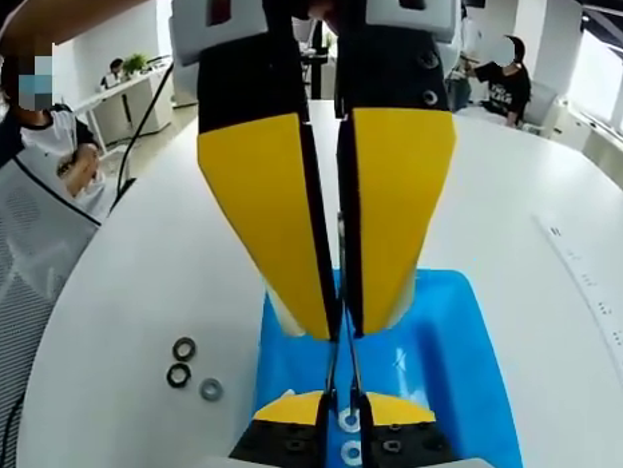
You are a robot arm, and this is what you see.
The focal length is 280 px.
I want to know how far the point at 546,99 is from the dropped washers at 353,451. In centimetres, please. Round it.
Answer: 245 centimetres
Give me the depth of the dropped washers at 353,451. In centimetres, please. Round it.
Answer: 12 centimetres
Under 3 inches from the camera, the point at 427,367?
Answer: no
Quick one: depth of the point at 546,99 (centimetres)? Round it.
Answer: 141 centimetres
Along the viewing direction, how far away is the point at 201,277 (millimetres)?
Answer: 229 millimetres
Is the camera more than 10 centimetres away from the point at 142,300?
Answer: yes
